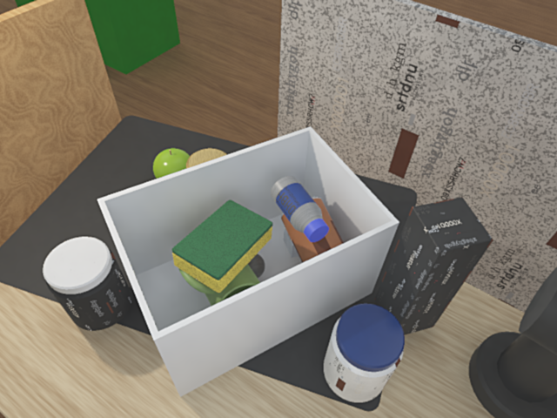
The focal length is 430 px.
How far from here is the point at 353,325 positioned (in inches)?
18.98

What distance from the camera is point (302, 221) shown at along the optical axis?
21.46 inches

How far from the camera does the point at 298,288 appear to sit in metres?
0.495

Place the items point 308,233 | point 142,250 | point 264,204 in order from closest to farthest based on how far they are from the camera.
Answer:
point 308,233 → point 142,250 → point 264,204

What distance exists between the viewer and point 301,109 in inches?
44.37

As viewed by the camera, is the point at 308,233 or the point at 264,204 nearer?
the point at 308,233

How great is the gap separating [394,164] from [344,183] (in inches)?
20.73

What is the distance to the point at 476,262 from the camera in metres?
0.477

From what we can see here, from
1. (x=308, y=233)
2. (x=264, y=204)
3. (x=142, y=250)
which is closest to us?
(x=308, y=233)

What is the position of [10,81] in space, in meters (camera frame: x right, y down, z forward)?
(-0.450, -0.214, 0.739)

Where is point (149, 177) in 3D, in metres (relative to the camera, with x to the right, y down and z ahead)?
(-0.231, -0.057, 0.780)

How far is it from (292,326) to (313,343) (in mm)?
44

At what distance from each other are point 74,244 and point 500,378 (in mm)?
557

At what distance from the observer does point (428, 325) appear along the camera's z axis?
0.593m

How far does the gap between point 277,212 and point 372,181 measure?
19.8cm

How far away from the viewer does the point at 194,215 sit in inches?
24.34

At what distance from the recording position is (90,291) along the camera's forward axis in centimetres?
52.4

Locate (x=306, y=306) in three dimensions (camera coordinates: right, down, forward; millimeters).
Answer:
(36, 124, 546)

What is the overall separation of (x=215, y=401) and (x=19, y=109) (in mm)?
609

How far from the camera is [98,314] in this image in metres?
0.559

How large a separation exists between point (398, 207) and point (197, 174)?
1.208 feet
